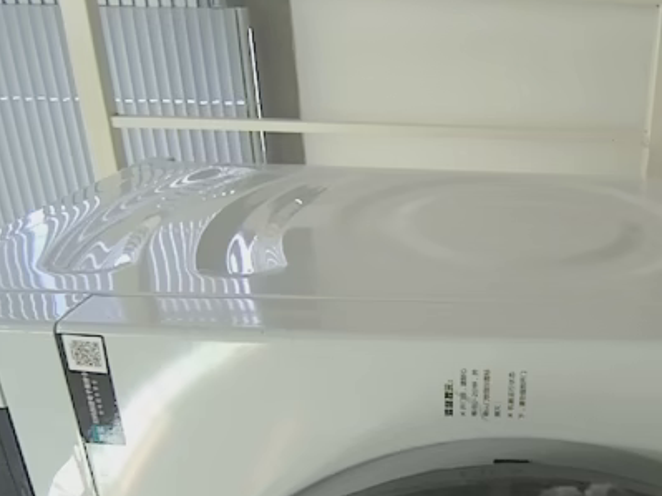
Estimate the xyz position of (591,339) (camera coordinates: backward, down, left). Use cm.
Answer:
(-40.4, 4.5, -13.1)

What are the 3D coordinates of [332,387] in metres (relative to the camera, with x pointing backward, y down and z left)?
(-0.441, 0.074, 0.000)

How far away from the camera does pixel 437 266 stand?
50.9cm

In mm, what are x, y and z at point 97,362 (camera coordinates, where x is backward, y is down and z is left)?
(-457, 61, 116)

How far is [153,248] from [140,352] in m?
0.12

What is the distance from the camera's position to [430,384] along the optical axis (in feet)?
1.41

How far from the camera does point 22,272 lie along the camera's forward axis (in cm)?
53.4

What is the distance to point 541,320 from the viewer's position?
0.43 meters

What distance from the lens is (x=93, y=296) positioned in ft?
1.62

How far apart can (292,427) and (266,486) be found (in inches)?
1.77

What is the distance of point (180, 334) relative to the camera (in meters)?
0.44

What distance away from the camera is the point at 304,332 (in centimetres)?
43.6

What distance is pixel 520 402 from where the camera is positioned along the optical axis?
0.42 metres

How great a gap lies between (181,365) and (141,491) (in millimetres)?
87

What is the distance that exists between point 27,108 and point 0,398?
97.8 centimetres

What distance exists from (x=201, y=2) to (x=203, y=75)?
9.4 cm

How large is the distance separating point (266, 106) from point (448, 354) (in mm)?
876

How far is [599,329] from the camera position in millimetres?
413
